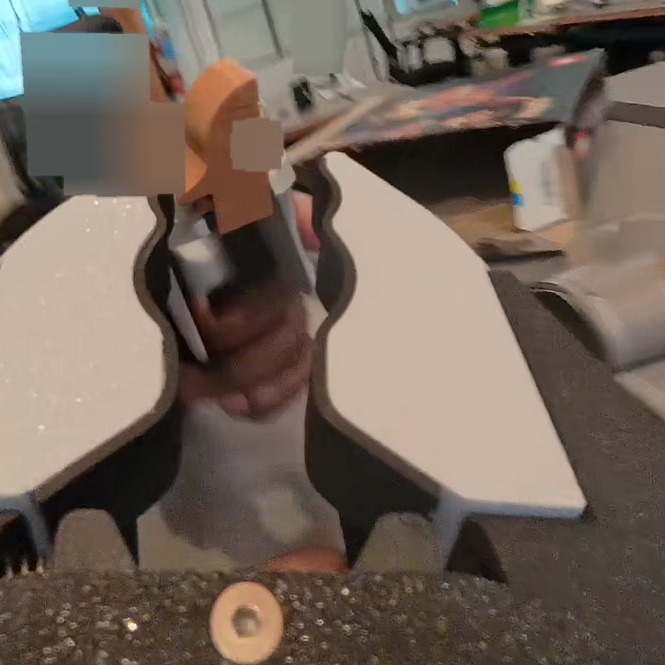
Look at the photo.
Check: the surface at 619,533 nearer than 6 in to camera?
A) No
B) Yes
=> B) Yes
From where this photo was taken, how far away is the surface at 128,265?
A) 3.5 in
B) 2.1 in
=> A) 3.5 in
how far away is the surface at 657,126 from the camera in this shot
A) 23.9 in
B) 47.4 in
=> A) 23.9 in
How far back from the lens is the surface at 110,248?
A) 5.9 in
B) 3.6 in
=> B) 3.6 in
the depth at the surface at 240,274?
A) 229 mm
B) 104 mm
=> A) 229 mm
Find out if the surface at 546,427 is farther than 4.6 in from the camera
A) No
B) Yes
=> A) No
